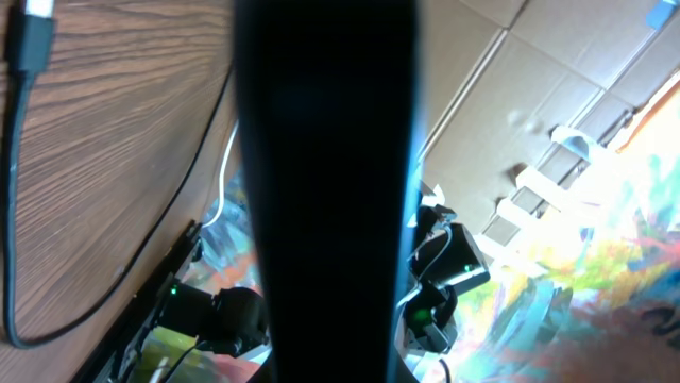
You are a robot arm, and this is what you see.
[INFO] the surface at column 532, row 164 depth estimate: 96.6 cm
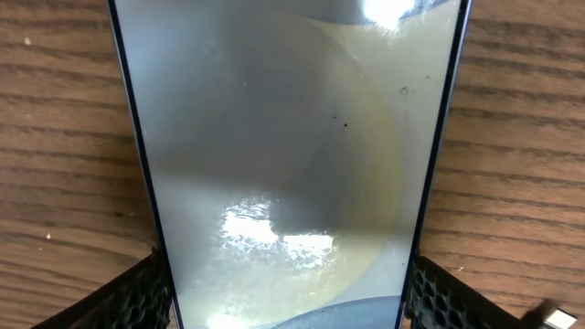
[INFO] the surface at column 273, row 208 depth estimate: 8.2 cm
